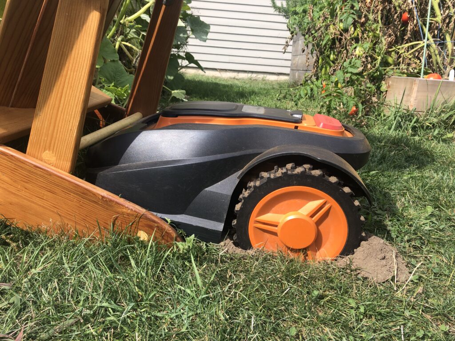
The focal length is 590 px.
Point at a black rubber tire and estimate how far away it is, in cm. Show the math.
Position in the image: (297, 180)
Edges: (240, 196), (359, 203)
Size in pixels = sqrt((359 - 240)**2 + (203 - 196)**2) = 119 px
Actual size ~ 20.0 cm
Depth = focal length * actual size / size in pixels = 590 * 20.0 / 119 = 99.2 cm
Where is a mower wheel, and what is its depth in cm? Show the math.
Position in the image: (298, 214)
Edges: (235, 208), (363, 221)
Size in pixels = sqrt((363 - 235)**2 + (221 - 208)**2) = 129 px
Actual size ~ 21.8 cm
Depth = focal length * actual size / size in pixels = 590 * 21.8 / 129 = 99.7 cm
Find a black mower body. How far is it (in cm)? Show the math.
Position in the image: (213, 161)
Edges: (86, 177), (368, 148)
Size in pixels = sqrt((368 - 86)**2 + (177 - 148)**2) = 283 px
Actual size ~ 49.2 cm
Depth = focal length * actual size / size in pixels = 590 * 49.2 / 283 = 102.6 cm
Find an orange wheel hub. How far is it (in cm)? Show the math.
Position in the image: (299, 223)
Edges: (250, 216), (347, 228)
Size in pixels = sqrt((347 - 250)**2 + (228 - 216)**2) = 98 px
Actual size ~ 16.5 cm
Depth = focal length * actual size / size in pixels = 590 * 16.5 / 98 = 99.3 cm
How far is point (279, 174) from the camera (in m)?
0.977
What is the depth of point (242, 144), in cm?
101.7
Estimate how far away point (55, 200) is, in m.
0.959
